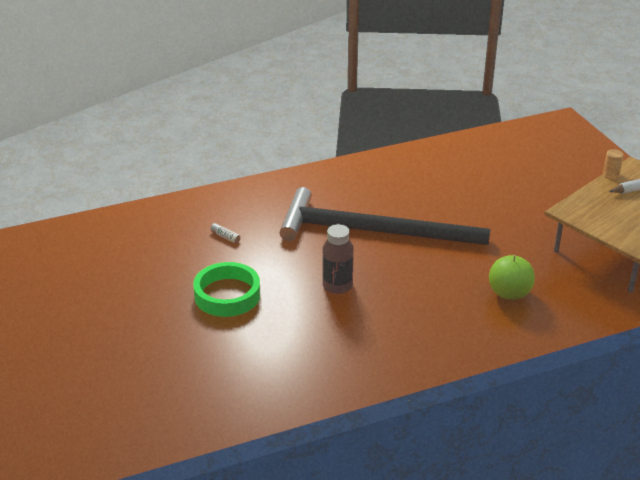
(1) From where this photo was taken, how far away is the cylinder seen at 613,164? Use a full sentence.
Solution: The image puts the cylinder seen at 613,164 at a depth of 1.6 metres.
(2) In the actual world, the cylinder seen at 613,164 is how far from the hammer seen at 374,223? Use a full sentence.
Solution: In the real scene, the cylinder seen at 613,164 and the hammer seen at 374,223 are separated by 0.4 metres, point to point.
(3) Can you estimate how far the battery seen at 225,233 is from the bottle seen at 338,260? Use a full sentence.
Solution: A straight line from the bottle seen at 338,260 to the battery seen at 225,233 would be 0.2 metres long.
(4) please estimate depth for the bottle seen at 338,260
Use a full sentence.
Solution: Looking through the camera, the bottle seen at 338,260 is about 1.5 metres away.
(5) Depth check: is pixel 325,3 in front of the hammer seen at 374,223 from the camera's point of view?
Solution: no
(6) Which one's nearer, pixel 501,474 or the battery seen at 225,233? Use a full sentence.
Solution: Looking at pixel 501,474 and the battery seen at 225,233, the camera sits closer to pixel 501,474.
